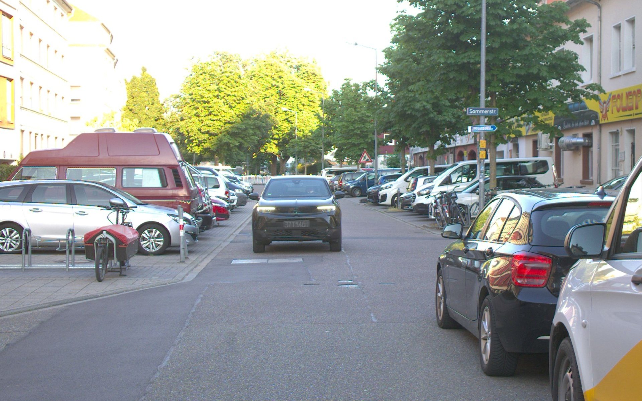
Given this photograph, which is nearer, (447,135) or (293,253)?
(293,253)

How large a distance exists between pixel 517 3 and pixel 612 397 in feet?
89.7

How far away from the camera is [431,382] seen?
28.3 feet

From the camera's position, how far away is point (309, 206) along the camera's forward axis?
73.1 ft

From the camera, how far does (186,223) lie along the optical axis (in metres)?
22.4

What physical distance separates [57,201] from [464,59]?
14081 mm

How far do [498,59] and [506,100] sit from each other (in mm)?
1686

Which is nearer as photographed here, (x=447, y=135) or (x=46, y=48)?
(x=447, y=135)

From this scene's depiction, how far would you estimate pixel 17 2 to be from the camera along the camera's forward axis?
2467 inches

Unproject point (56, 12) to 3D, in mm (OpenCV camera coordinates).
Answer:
(-17332, -12066, 75601)

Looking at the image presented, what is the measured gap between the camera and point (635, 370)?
16.1 feet

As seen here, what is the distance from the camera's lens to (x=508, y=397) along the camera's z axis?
806 cm

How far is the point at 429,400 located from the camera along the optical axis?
7.96 metres

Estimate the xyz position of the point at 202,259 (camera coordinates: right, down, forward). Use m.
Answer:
(-2.14, 1.15, 21.01)

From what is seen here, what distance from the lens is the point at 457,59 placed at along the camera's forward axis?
105 feet

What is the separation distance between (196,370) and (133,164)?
16155 millimetres

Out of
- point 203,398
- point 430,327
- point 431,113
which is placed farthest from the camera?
point 431,113

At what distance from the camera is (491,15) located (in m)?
31.5

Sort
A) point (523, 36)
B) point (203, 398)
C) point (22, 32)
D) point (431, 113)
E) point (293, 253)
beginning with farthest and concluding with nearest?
1. point (22, 32)
2. point (431, 113)
3. point (523, 36)
4. point (293, 253)
5. point (203, 398)

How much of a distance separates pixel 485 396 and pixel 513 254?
1.11m

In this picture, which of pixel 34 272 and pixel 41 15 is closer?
pixel 34 272

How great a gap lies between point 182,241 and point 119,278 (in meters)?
5.09

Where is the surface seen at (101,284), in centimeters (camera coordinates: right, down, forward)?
(-308, 124, 1626)
